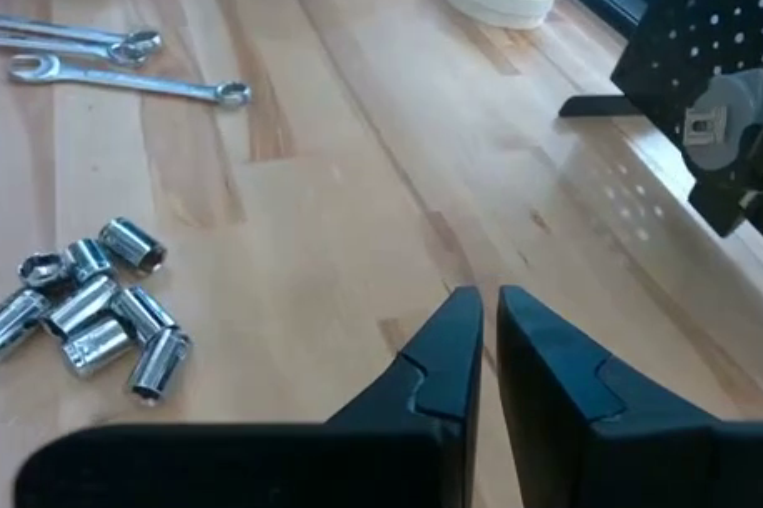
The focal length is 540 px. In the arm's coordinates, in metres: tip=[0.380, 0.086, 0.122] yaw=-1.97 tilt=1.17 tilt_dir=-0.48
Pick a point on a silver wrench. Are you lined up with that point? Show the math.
Silver wrench: pixel (72, 47)
Going straight down, the gripper lands: below the picture
Error right in the picture ≈ -0.245 m
Error up in the picture ≈ 0.270 m
Picture right, in the arm's axes = (cos(yaw), sin(yaw)) = (cos(-1.97), sin(-1.97)) = (-0.389, -0.921)
Picture up, in the arm's axes = (-sin(yaw), cos(yaw)) = (0.921, -0.389)
Move = error right × picture right + error up × picture up = -0.245 × (-0.389, -0.921) + 0.270 × (0.921, -0.389) = (0.344, 0.121) m
Goal = tip + move = (0.380, 0.086) + (0.344, 0.121) = (0.724, 0.207) m
Distance to move = √(0.344² + 0.121²) = 0.365 m
Lined up (within 0.02 m)? 0.365 ≥ 0.02, so no
